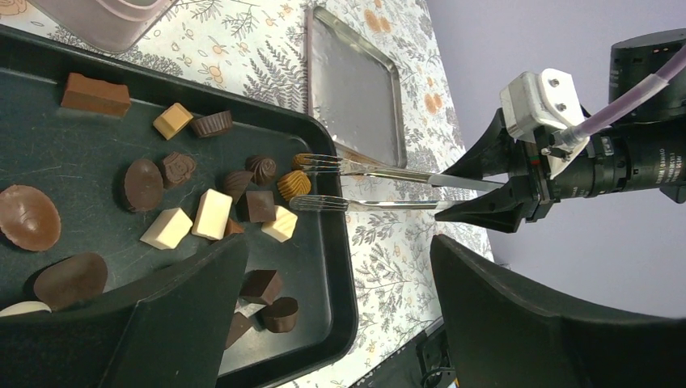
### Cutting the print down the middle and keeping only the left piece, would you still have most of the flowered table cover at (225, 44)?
yes

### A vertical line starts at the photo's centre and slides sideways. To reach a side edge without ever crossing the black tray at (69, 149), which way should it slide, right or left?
right

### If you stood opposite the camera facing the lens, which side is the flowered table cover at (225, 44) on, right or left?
right

